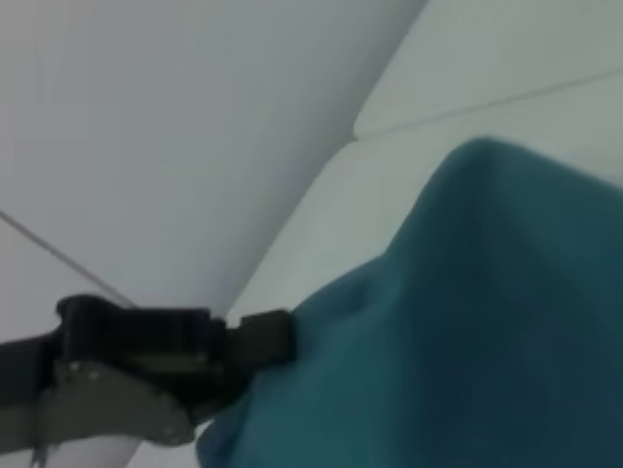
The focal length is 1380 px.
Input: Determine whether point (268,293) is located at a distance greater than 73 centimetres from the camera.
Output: Yes
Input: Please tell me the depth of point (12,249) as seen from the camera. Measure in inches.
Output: 36.8 inches
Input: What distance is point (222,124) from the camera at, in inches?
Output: 39.0 inches
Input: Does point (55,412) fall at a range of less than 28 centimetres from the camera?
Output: No
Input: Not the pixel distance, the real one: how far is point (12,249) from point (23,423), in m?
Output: 0.424 metres
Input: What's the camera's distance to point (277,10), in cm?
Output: 100.6 centimetres
